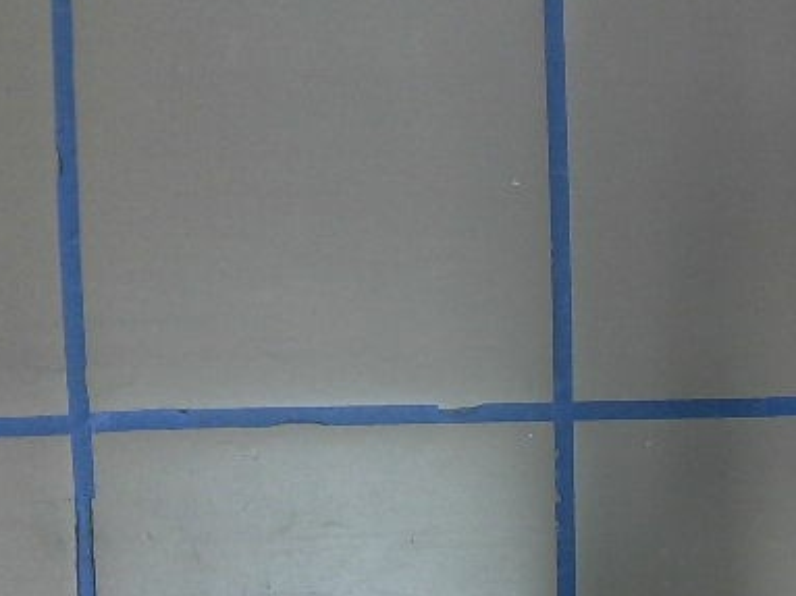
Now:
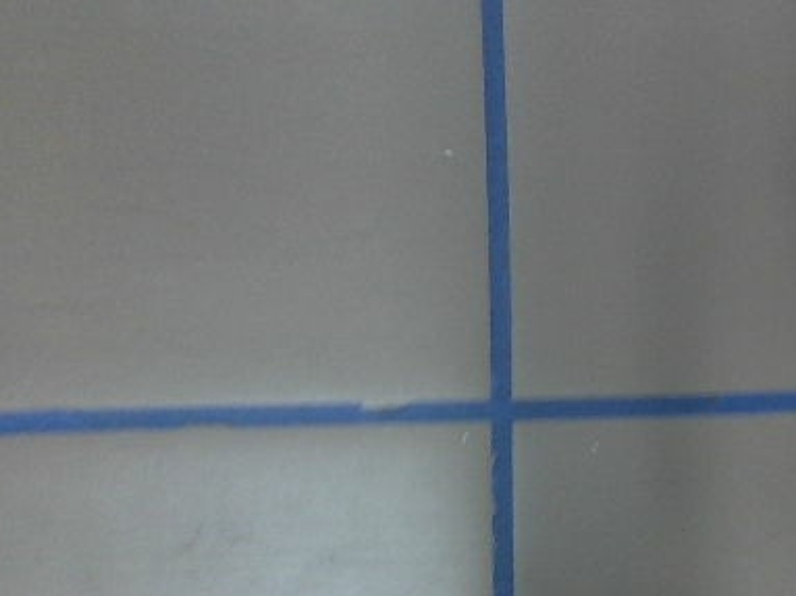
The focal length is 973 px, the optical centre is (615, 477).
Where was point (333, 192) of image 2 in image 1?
[415, 213]
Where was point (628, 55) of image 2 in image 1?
[681, 88]
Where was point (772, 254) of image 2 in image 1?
out of view
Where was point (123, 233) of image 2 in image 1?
[229, 250]
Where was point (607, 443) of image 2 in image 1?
[660, 439]
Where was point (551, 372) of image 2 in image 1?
[610, 376]
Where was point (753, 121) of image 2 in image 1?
[793, 148]
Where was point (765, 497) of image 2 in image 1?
out of view
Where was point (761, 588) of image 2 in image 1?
out of view
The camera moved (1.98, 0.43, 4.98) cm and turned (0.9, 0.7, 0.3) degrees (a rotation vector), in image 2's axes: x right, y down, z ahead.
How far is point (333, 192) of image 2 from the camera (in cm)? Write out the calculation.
In image 1: (415, 213)
Lens distortion: small
Without the rotation = (415, 213) rotated by (-0.9, -0.7, -0.3) degrees = (402, 230)
Parallax in x = 402 - 333 = 69 px
Pixels from centre = 402 - 615 = -213 px
Depth = (focal length · move right - pixels from centre · move ahead) / parallax = (973 · 1.98 - (-213) · 4.98) / 69 = (1926.54 - (-1060.74)) / 69 = 2987.28 / 69 = 43.3 cm
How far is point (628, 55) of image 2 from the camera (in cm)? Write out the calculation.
In image 1: (681, 88)
Lens distortion: small
Without the rotation = (681, 88) rotated by (-0.9, -0.7, -0.3) degrees = (667, 106)
Parallax in y = 106 - 55 = 51 px
Pixels from centre = 106 - 477 = -371 px
Depth = (focal length · move down - pixels from centre · move ahead) / parallax = (973 · 0.43 - (-371) · 4.98) / 51 = (418.39 - (-1847.58)) / 51 = 2265.97 / 51 = 44.4 cm
